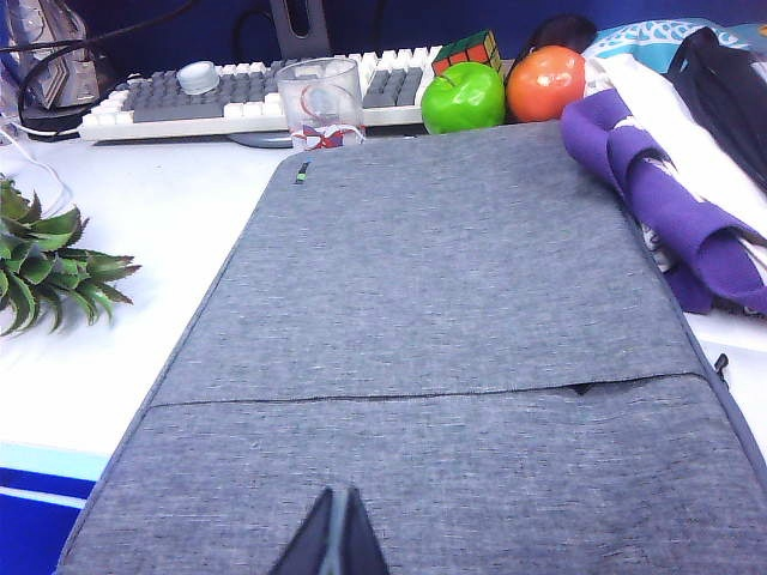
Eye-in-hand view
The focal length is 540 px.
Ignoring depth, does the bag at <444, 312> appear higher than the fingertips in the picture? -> yes
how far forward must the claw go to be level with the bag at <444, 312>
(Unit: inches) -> 8.0 in
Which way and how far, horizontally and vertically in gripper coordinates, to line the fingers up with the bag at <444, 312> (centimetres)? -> right by 3.6 cm, down by 9.9 cm
